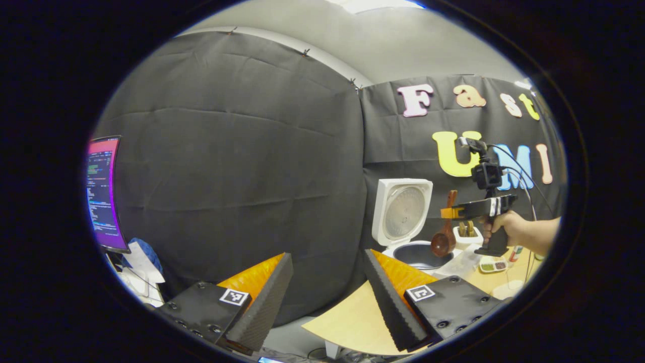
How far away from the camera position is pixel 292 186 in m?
0.77

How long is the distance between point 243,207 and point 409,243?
27.19 inches

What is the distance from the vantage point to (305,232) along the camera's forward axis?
0.81 m

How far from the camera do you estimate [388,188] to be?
1.476 ft

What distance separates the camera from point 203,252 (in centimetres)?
45.2

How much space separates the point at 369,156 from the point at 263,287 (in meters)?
1.19

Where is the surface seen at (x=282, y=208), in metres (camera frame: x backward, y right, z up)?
(-0.726, -0.195, -0.138)

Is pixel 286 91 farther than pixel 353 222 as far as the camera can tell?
No

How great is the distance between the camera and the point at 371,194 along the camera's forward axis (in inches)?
43.86

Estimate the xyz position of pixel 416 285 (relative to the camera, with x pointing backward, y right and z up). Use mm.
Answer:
(-72, 61, -77)

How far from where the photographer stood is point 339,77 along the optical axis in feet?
3.58

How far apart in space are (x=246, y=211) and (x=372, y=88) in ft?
4.95

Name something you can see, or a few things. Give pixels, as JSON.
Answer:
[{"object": "monitor", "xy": [103, 191]}]

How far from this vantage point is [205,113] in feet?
1.47

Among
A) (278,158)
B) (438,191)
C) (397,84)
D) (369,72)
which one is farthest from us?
(369,72)

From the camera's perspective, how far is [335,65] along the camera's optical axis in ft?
6.93

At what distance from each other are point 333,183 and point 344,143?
0.33m

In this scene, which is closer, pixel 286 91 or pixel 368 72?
pixel 286 91
